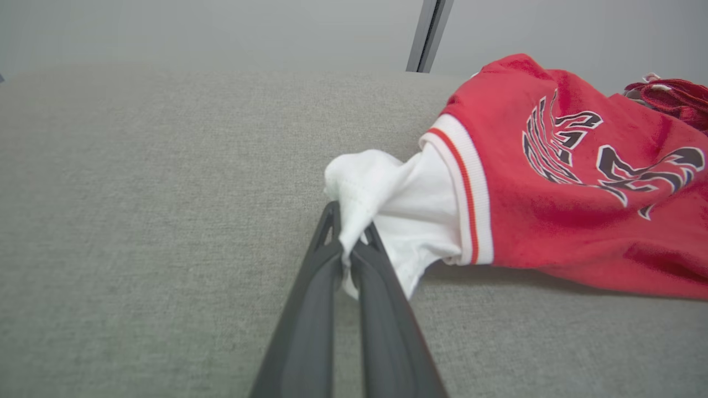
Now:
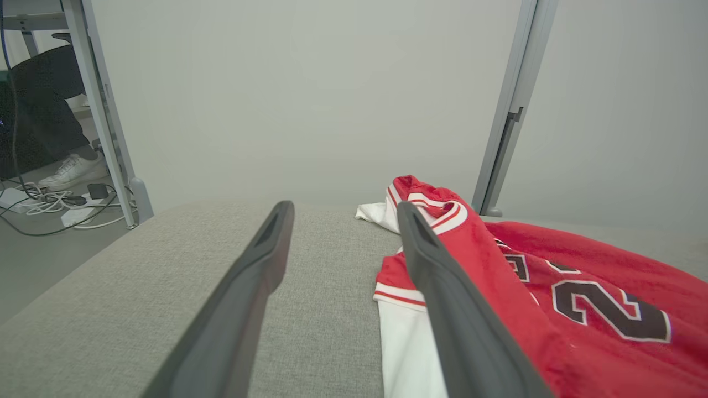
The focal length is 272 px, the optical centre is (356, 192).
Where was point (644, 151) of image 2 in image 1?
[586, 14]
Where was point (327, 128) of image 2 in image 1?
out of view
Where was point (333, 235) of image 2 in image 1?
[234, 85]
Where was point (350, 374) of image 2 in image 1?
[240, 214]
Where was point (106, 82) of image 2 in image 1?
out of view
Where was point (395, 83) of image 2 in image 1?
out of view
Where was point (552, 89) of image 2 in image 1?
out of view
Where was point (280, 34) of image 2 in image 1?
out of view
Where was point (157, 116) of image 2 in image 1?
out of view
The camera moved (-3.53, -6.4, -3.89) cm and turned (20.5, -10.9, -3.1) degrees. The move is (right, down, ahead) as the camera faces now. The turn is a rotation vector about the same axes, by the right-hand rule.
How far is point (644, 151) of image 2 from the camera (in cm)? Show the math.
In image 1: (586, 14)
Lens distortion: too large to triangulate
Depth by eye ≈ 61.9 cm
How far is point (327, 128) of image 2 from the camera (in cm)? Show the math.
In image 1: out of view, so can't triangulate
Depth by eye ≈ 66.5 cm
